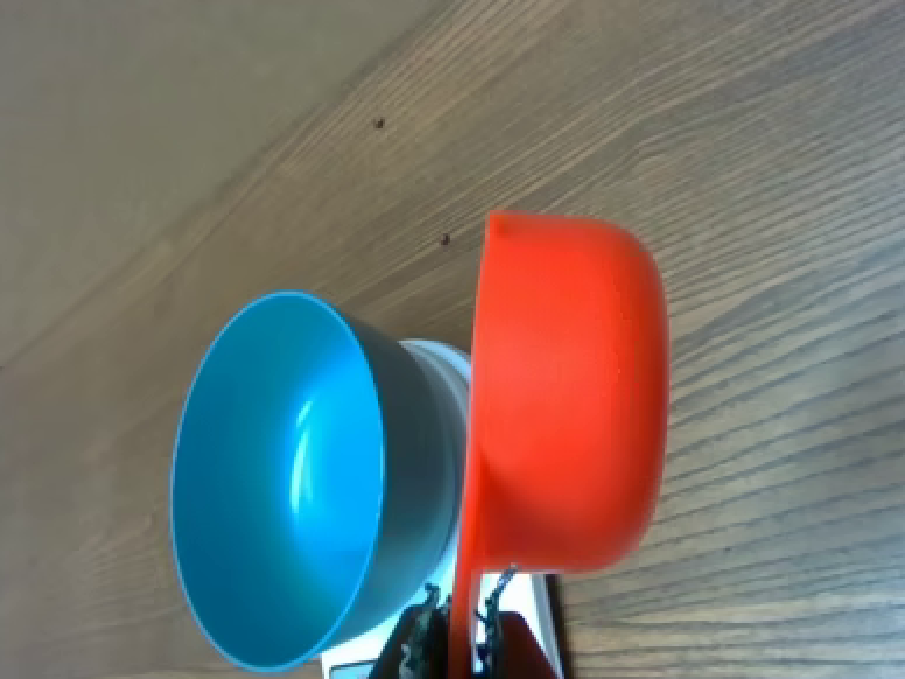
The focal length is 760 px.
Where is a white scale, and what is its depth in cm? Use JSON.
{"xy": [451, 395], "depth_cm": 35.3}
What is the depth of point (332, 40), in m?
0.49
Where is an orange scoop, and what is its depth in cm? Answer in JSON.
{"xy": [570, 360], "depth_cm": 8.9}
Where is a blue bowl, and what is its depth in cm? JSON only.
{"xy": [316, 474], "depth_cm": 41.4}
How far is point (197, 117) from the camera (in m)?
0.55
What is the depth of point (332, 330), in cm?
36.6
